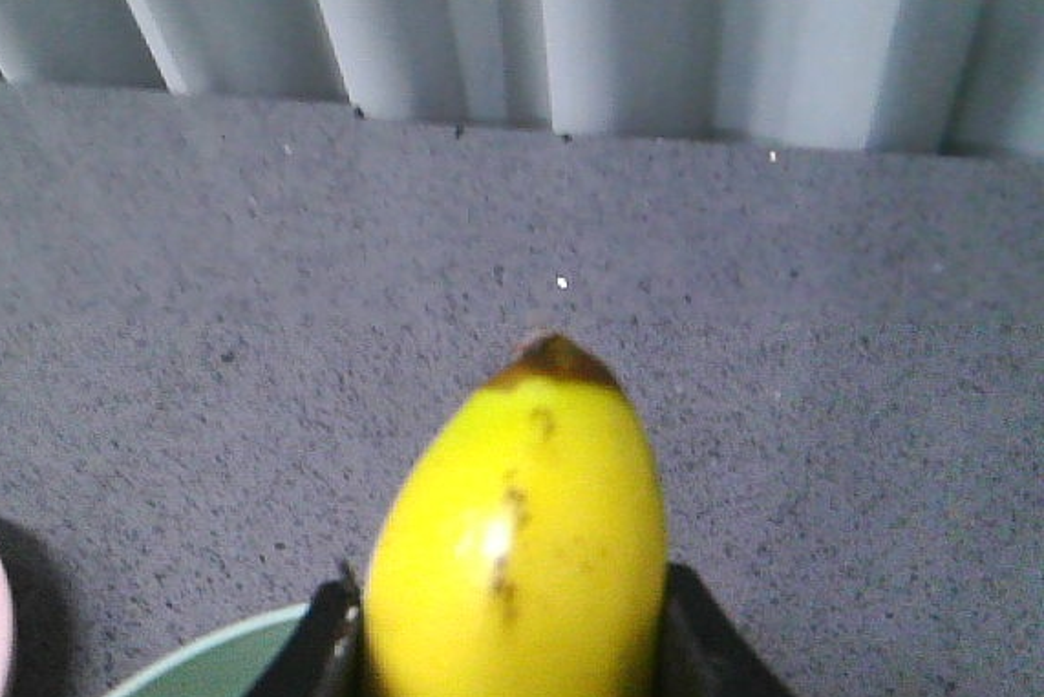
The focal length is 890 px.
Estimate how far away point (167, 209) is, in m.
0.51
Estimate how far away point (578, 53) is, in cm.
46.8
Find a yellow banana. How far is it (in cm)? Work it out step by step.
Location: (518, 579)
Endpoints: (366, 587), (660, 604)
Size in the image = √((660 - 366)² + (604 - 587)²) = 294 px
True size ≈ 3.2 cm
Distance = focal length · true size / size in the image = 890 · 3.2 / 294 = 9.7 cm
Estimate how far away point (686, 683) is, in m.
0.09
